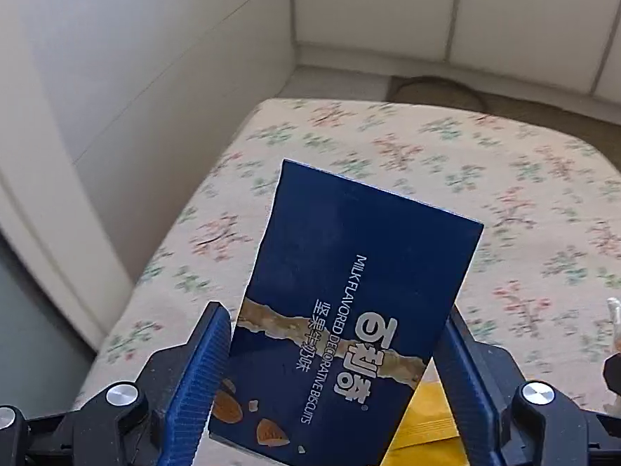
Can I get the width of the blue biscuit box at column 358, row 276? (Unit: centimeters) Approximately 5.0 cm.
